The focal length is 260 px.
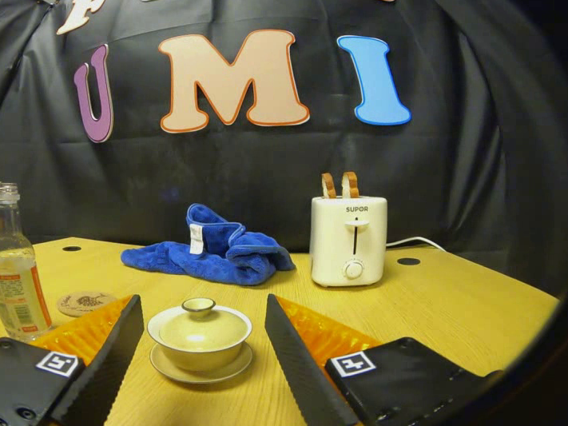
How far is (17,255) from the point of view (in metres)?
0.139

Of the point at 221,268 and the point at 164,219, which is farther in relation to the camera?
the point at 164,219

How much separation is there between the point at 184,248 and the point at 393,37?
36.13 inches

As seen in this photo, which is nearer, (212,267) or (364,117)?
(212,267)

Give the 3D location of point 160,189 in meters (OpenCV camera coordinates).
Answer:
(-0.331, -0.069, 0.636)

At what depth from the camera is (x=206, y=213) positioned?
613mm

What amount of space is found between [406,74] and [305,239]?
0.611m

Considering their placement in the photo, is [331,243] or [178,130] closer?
[331,243]

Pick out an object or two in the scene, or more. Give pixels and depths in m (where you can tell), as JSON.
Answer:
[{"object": "coaster", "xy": [86, 303], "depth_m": 0.275}, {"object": "teacup", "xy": [199, 332], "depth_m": 0.181}, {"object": "crumpled blue cloth", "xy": [212, 256], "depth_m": 0.529}, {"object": "water bottle", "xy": [10, 264]}]

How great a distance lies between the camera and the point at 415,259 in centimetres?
59.1

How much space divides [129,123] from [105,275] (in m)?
0.477

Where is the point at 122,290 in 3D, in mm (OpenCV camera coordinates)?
(-263, 161, 361)

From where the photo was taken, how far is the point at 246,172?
639 mm

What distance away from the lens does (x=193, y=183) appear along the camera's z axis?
0.639m

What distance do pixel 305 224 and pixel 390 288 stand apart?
0.314 m

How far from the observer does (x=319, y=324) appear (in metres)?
0.122

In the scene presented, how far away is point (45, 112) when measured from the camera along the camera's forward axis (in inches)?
20.48

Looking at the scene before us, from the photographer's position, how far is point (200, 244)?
1.705 feet
